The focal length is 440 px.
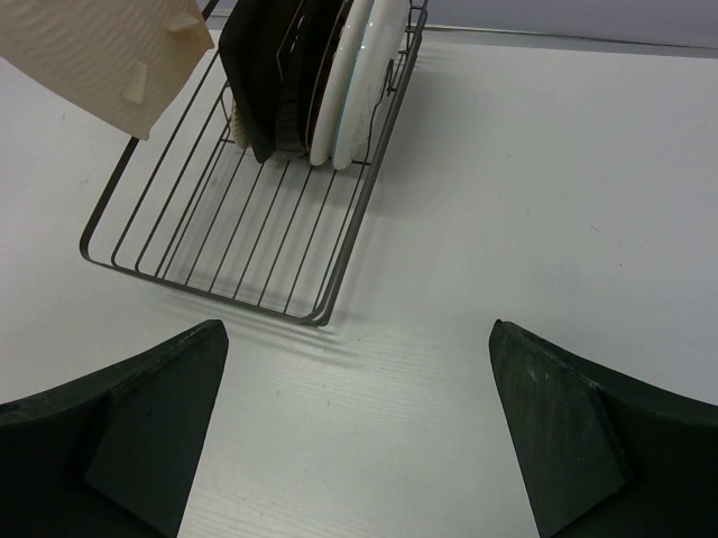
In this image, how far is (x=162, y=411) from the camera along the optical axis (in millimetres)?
103

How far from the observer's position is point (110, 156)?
60.1 centimetres

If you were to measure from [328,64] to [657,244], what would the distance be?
0.359 metres

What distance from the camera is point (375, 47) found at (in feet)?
1.146

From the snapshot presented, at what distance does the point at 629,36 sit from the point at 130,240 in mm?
665

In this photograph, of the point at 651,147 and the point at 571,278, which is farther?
the point at 651,147

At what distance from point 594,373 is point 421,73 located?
1.786 feet

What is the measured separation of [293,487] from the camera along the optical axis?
405 millimetres

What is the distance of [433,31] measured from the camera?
0.591 meters

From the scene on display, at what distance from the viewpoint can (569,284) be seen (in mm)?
430

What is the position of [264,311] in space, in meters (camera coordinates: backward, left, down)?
(-0.449, 0.092, 0.045)

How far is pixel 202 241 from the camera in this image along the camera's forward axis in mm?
520

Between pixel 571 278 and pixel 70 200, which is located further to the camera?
pixel 70 200

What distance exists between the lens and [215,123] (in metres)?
0.586

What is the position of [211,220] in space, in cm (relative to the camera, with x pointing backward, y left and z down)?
(-52.9, 17.2, -5.6)

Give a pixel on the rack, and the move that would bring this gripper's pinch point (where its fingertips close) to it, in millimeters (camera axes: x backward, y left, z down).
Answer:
(224, 241), offset (-365, 151, -51)

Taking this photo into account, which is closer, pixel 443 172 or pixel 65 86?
pixel 65 86

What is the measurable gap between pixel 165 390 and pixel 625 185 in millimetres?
496
